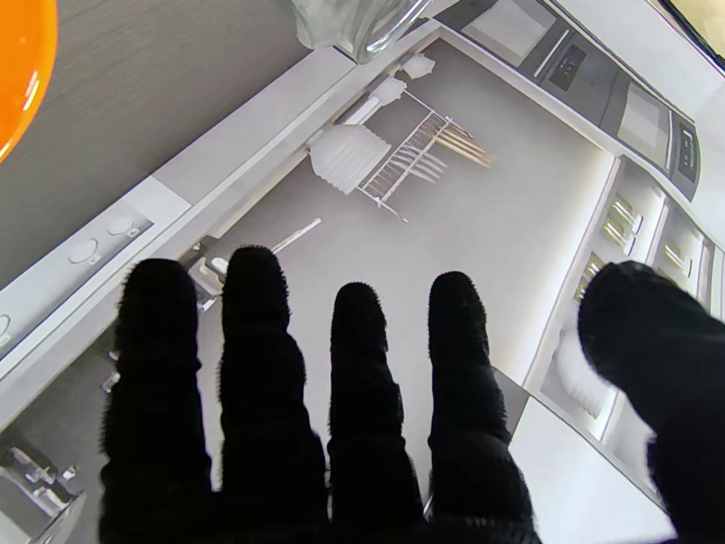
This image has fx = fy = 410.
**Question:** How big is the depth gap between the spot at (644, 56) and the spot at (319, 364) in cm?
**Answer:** 48

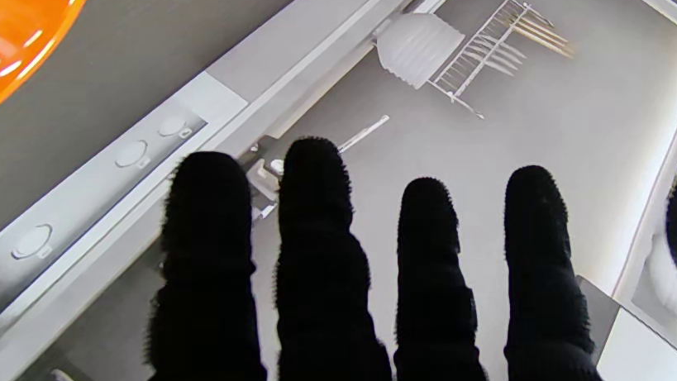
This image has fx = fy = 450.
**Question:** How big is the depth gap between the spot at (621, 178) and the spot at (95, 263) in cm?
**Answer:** 6

